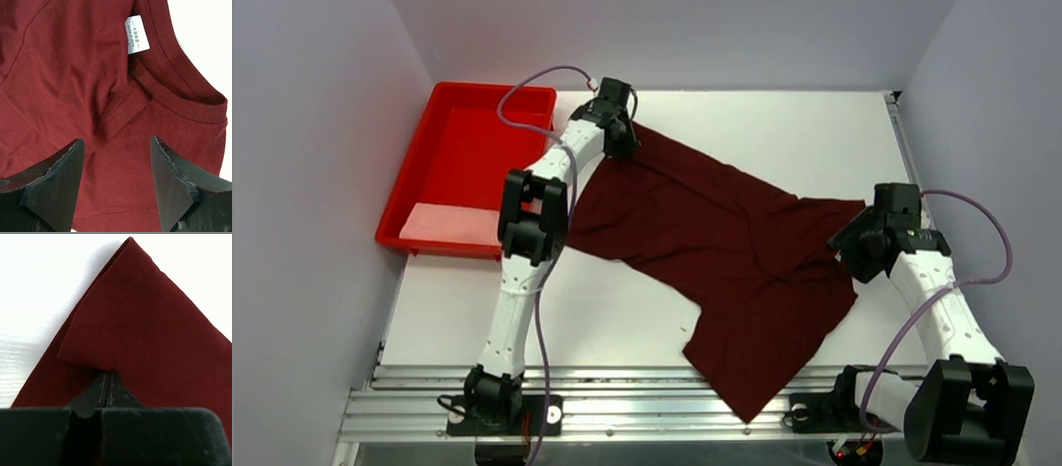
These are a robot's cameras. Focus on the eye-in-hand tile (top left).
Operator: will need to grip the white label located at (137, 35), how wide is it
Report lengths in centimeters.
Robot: 1.6cm
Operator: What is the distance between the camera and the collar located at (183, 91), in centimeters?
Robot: 20.0cm
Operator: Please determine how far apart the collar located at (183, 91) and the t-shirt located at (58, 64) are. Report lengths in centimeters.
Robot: 13.0cm
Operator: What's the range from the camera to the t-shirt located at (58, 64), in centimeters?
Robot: 22.4cm
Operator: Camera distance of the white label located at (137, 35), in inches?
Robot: 7.5in
